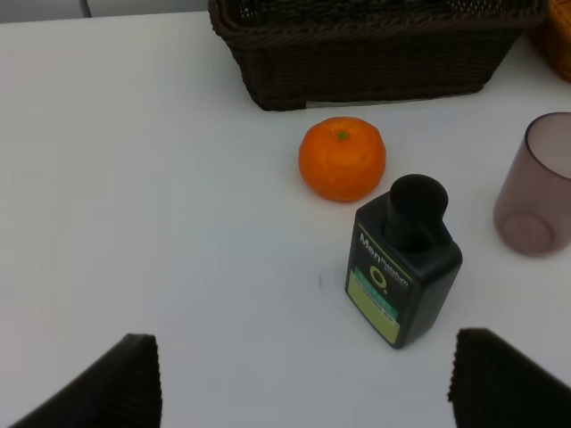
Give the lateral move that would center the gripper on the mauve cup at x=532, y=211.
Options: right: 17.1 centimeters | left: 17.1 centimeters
right: 17.1 centimeters
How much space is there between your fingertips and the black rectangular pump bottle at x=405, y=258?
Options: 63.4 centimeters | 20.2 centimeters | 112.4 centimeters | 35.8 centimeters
20.2 centimeters
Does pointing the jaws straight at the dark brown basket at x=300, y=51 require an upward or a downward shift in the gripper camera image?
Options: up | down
up
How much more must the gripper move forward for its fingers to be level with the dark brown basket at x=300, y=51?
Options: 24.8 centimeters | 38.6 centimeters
38.6 centimeters
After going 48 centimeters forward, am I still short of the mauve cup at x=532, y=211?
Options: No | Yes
No
